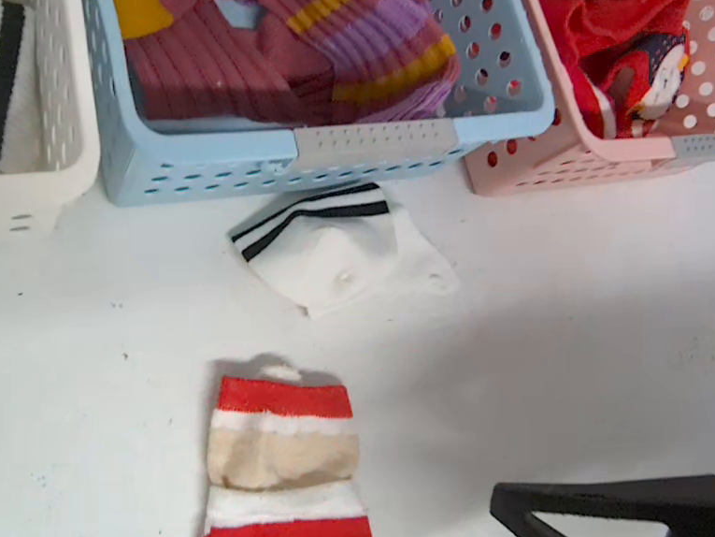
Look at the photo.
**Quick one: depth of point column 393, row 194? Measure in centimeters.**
37.0 cm

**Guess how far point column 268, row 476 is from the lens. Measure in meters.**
0.275 m

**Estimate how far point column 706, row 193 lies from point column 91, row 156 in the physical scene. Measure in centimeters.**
47.2 cm

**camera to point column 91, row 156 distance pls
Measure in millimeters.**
195 mm

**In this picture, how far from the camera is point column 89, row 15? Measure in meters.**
0.224 m

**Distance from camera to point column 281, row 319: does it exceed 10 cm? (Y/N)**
Y

